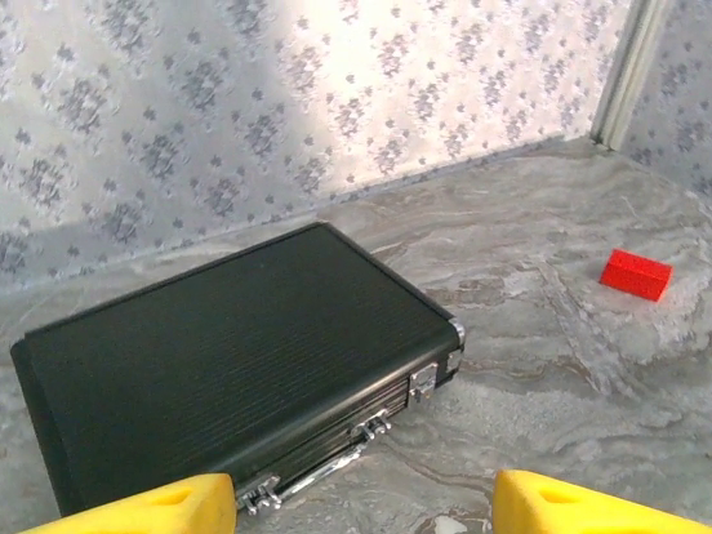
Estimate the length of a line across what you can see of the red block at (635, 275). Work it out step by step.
Actual size ≈ 4.0 cm
Edges: (630, 293), (642, 256)
Size in pixels = √((642 − 630)² + (293 − 256)²) = 39 px
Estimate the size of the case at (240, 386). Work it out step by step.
Actual size ≈ 29.4 cm
Edges: (45, 461), (443, 309)
Size in pixels = √((443 − 45)² + (461 − 309)²) = 426 px
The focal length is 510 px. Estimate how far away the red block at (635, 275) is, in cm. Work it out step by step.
Depth = focal length × actual size ÷ size in pixels = 510 × 4.0 ÷ 39 = 52.3 cm
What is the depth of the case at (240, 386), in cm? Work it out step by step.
Depth = focal length × actual size ÷ size in pixels = 510 × 29.4 ÷ 426 = 35.2 cm
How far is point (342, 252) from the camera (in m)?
0.469
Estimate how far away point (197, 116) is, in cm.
53.5
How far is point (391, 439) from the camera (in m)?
0.397
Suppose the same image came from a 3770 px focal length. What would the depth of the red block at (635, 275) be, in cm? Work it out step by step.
Depth = focal length × actual size ÷ size in pixels = 3770 × 4.0 ÷ 39 = 386.7 cm
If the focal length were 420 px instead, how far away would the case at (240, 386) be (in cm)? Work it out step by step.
Depth = focal length × actual size ÷ size in pixels = 420 × 29.4 ÷ 426 = 29.0 cm
